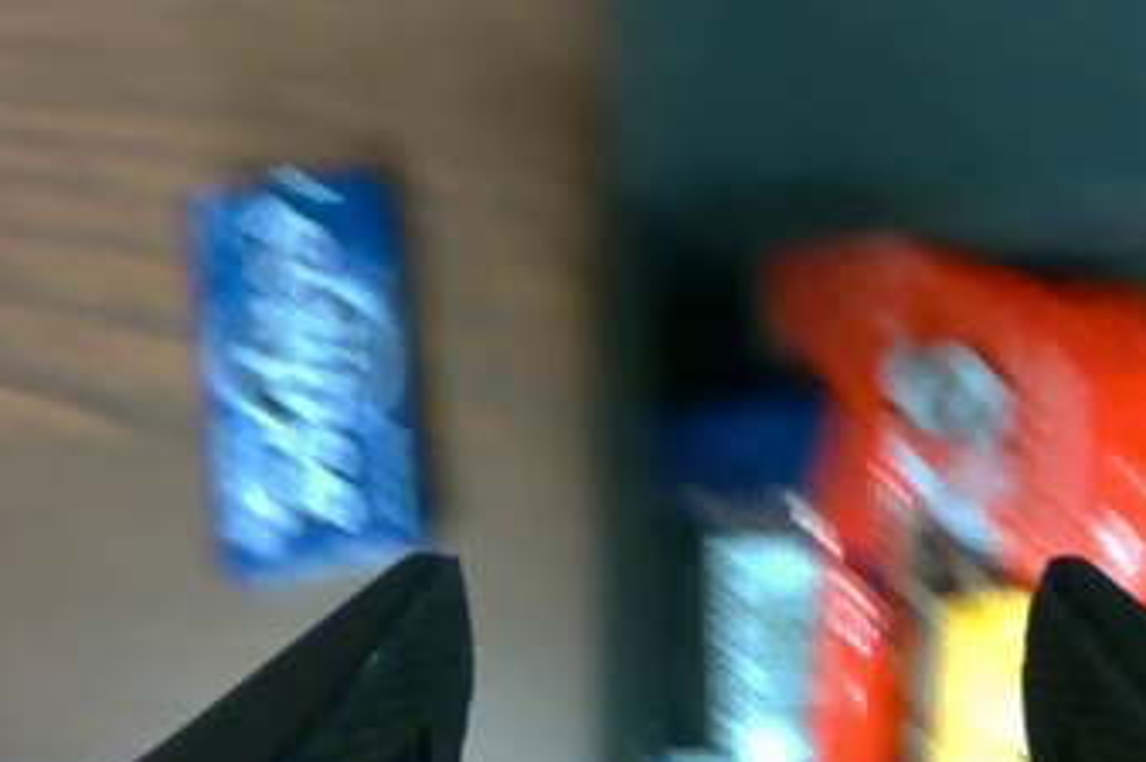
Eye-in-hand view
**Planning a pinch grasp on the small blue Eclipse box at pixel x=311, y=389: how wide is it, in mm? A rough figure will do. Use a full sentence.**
To grasp the small blue Eclipse box at pixel x=311, y=389, the gripper must open about 39 millimeters.

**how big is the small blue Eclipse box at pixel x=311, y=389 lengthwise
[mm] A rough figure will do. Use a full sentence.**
Taking its longest dimension, the small blue Eclipse box at pixel x=311, y=389 measures about 79 millimeters.

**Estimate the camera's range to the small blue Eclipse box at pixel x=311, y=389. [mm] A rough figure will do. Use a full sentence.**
The distance between the lens and the small blue Eclipse box at pixel x=311, y=389 is 211 millimeters.

